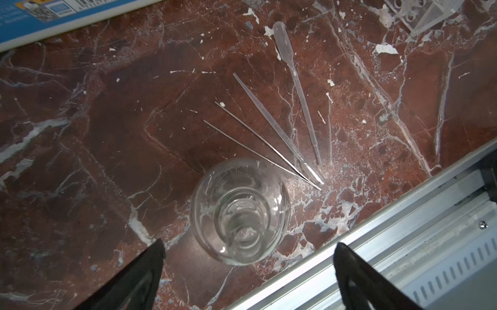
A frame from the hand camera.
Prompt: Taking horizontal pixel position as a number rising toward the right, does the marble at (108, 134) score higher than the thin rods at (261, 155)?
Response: no

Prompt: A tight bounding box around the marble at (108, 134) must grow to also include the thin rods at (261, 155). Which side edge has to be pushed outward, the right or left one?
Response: right

